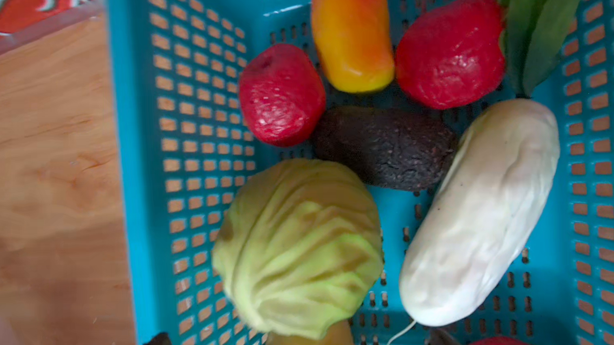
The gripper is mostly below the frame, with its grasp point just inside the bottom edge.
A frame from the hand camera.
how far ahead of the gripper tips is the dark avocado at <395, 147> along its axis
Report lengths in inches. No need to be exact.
3 inches
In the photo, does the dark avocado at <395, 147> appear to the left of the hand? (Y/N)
N
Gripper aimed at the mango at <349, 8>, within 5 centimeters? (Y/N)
N
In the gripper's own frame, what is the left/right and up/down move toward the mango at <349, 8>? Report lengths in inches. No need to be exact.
1 inch to the right / 4 inches up
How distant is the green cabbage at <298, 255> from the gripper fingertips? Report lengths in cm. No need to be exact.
4 centimeters
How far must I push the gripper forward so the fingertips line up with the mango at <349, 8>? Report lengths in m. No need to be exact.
0.12 meters
